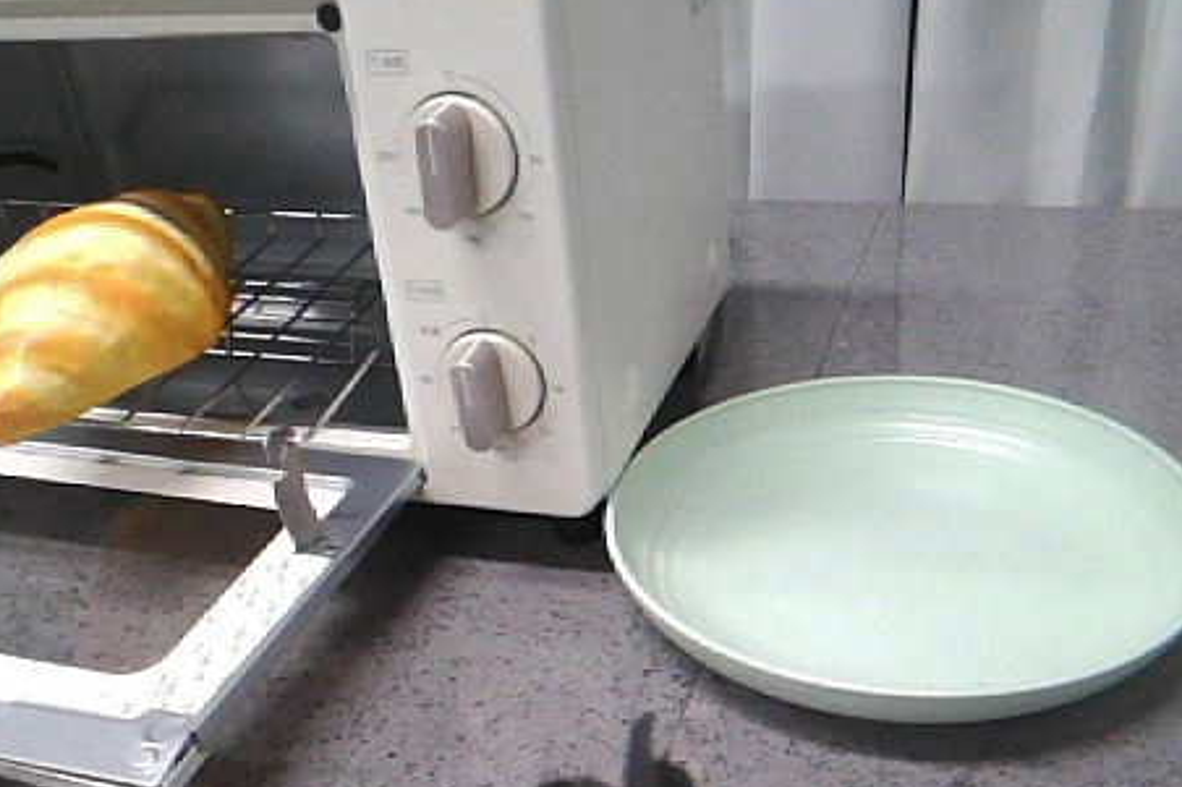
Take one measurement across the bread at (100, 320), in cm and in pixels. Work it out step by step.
Actual span ≈ 6.4 cm
Edge pixels: (52, 217), (131, 385)
Span in pixels = sqrt((131 - 52)^2 + (385 - 217)^2) = 186 px
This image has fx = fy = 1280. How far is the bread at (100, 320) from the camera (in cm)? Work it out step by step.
Depth = focal length * actual span / span in pixels = 1280 * 6.4 / 186 = 44.0 cm
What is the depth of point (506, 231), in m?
0.389
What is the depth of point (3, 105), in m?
0.613
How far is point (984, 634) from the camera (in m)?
0.407
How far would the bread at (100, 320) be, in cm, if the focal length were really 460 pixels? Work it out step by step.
Depth = focal length * actual span / span in pixels = 460 * 6.4 / 186 = 15.8 cm
